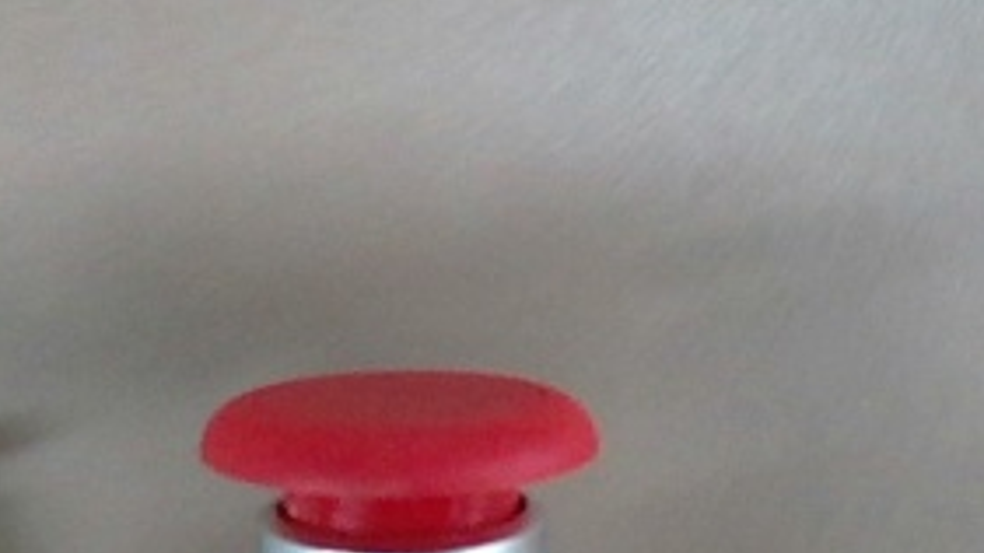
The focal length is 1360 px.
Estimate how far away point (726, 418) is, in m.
0.205
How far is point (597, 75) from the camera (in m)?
0.197
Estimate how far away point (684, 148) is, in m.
0.199
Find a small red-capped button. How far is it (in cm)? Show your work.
Pixel: (390, 463)
Edges: (208, 462), (583, 462)
Apparent span = 583 - 208 = 375 px
Physical span ~ 3.7 cm
Depth = focal length * physical span / apparent span = 1360 * 3.7 / 375 = 13.4 cm
